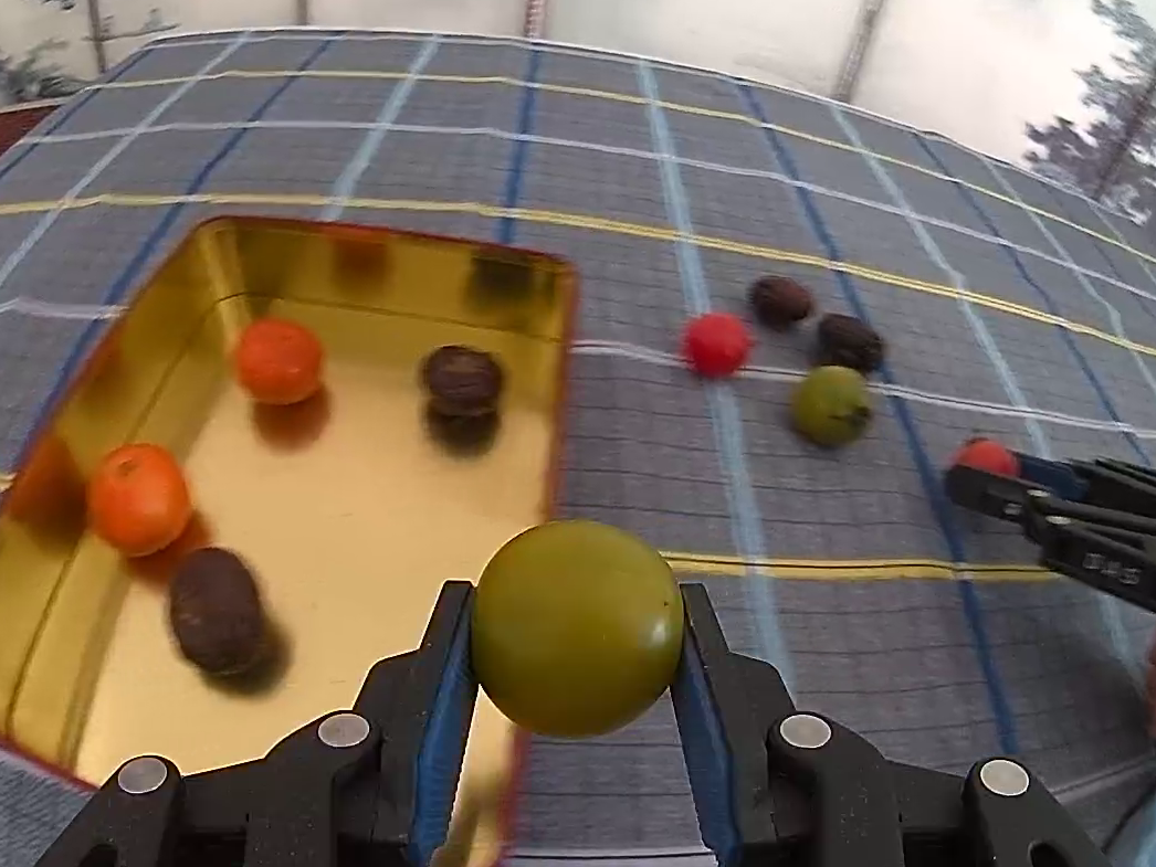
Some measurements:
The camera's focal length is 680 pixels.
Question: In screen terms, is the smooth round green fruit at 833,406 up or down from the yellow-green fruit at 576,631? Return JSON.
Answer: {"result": "up"}

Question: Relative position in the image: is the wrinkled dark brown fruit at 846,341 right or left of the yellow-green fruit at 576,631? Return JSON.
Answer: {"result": "right"}

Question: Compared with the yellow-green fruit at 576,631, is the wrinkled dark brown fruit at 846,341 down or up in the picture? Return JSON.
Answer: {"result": "up"}

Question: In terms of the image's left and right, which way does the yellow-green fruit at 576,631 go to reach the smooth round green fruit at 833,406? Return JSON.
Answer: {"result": "right"}

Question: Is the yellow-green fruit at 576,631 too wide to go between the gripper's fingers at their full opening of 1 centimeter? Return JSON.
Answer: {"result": true}

